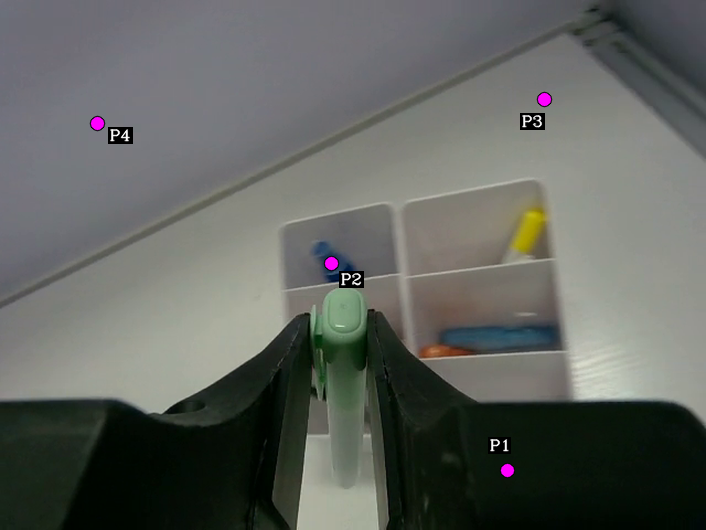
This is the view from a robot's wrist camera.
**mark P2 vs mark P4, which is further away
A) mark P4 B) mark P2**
A

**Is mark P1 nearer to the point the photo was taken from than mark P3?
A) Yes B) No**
A

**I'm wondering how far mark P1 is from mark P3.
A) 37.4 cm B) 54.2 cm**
B

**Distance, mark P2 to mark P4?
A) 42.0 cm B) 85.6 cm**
A

